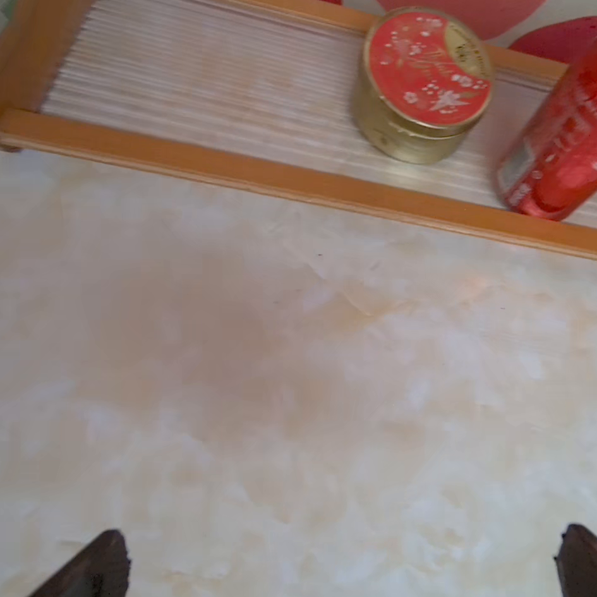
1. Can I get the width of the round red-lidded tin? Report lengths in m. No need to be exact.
0.10 m
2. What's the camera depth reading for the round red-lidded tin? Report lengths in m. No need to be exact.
0.29 m
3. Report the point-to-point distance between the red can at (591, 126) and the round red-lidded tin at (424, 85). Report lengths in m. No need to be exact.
0.11 m
